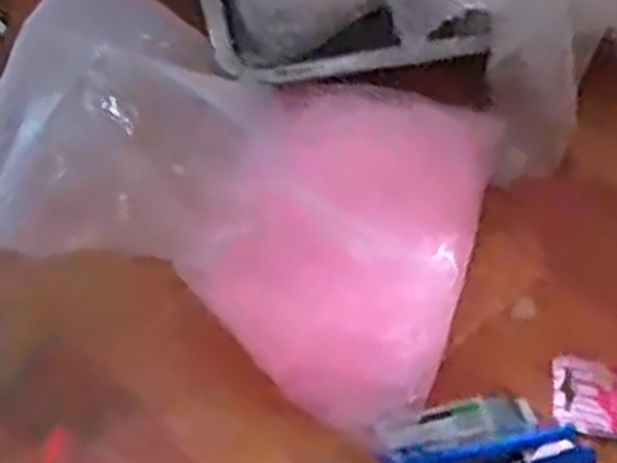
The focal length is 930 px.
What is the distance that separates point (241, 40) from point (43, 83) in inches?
9.56

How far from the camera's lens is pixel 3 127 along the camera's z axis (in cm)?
50.7

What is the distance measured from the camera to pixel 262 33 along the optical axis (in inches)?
28.40

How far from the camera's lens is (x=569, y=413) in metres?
0.61

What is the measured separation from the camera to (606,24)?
2.319ft

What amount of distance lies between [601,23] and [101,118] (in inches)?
14.93

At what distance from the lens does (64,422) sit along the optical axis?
545 mm

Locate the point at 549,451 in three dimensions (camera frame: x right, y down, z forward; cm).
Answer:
(13.5, 12.4, 58.2)

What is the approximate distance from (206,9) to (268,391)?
0.32 m

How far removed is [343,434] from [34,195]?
0.759 feet

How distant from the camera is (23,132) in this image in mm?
507

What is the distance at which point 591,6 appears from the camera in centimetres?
69.8

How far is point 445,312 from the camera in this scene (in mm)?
607

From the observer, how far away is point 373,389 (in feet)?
1.92

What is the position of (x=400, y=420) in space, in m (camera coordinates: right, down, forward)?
(0.052, 0.112, 0.586)

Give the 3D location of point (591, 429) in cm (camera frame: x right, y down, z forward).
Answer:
(16.5, 11.7, 61.1)
